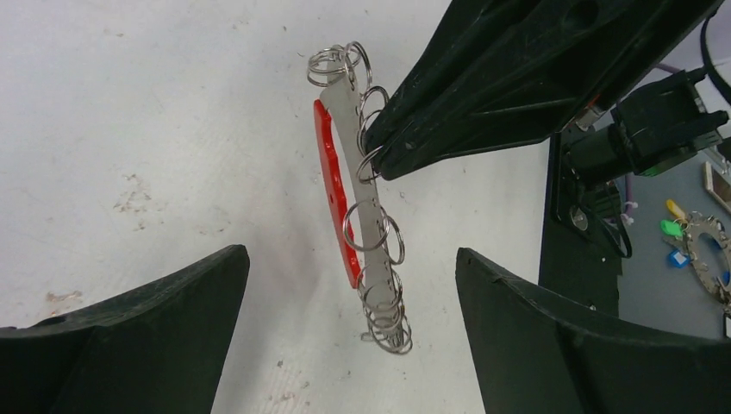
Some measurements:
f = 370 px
How much lateral travel brings the tool tip in line with the black rail located at (569, 198), in cm?
Answer: 25cm right
How far ahead of the fingertips, along the approach axis, is the flat silver-grey strip located at (369, 203), in cm?
Answer: 2cm
What forward distance along the approach axis separates the fingertips from the black rail located at (569, 198), in cm?
Answer: 22cm
